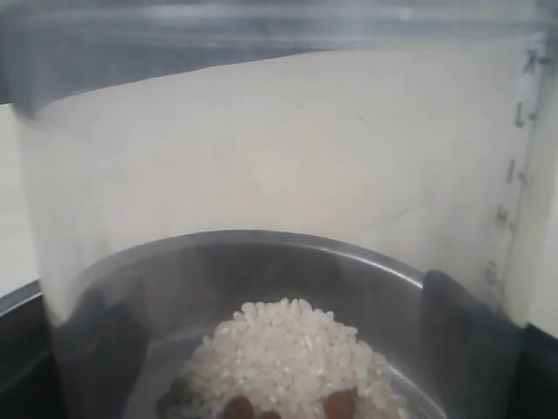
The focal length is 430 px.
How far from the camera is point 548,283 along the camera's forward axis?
8.81 inches
